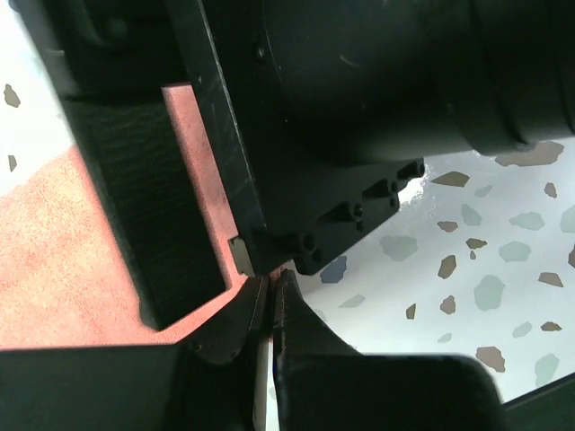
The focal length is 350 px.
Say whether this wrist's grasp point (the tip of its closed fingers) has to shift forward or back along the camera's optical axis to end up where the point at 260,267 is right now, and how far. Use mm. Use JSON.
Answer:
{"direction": "back", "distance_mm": 63}

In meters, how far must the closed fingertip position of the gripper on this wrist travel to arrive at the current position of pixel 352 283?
0.065

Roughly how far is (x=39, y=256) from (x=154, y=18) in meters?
0.197

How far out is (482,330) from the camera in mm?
195

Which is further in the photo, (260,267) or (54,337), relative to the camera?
(54,337)

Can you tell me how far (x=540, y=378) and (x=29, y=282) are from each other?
0.310m

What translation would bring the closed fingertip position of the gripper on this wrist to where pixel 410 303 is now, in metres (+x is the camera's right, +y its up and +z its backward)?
(0.074, -0.024, -0.048)

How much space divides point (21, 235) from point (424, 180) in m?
0.236

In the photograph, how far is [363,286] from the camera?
196 mm

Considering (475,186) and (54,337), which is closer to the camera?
(475,186)

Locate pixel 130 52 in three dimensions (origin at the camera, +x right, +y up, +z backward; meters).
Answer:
(-0.033, 0.034, -0.071)

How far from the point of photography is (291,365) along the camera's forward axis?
3.3cm

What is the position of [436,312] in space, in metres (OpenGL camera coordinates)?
(0.080, -0.053, -0.196)

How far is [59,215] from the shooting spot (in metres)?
0.203

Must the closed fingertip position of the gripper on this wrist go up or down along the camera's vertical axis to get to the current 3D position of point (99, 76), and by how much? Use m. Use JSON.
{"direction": "up", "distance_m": 0.052}

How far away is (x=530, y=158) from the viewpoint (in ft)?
0.565

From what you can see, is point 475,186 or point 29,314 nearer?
point 475,186

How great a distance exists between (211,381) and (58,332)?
226 mm

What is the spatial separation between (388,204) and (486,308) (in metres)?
0.124

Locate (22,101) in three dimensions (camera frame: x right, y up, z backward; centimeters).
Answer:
(-14.9, 6.5, -19.0)

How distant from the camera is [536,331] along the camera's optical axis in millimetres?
193

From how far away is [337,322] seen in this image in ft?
0.665

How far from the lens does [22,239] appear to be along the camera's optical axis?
0.688 ft

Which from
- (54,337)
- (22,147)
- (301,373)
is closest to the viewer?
(301,373)

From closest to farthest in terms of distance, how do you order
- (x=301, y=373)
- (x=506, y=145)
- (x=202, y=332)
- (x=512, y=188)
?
(x=301, y=373) < (x=506, y=145) < (x=202, y=332) < (x=512, y=188)

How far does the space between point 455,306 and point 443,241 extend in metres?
0.039

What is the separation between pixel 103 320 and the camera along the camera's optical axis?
0.694 ft
